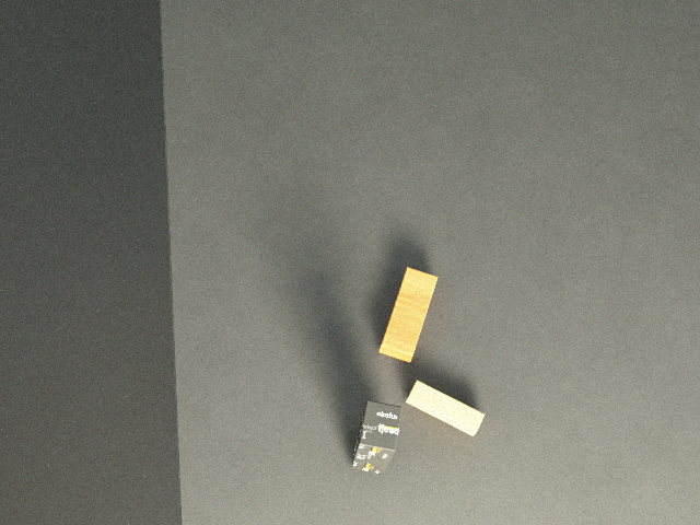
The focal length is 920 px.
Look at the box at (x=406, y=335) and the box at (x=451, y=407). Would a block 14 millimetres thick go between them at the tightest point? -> Yes.
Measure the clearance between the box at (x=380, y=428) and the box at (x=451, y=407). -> 34 millimetres.
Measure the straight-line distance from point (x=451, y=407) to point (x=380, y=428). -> 127 millimetres.
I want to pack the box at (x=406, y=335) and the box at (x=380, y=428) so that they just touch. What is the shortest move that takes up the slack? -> 71 millimetres.
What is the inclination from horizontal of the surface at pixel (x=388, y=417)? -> 0°.
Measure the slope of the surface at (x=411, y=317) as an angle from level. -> 0°.
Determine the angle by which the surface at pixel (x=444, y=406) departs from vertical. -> 89°.
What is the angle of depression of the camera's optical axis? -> 68°.
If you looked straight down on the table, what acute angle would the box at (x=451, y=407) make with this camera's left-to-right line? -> 27°.
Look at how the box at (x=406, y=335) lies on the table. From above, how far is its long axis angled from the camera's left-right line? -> 72°.
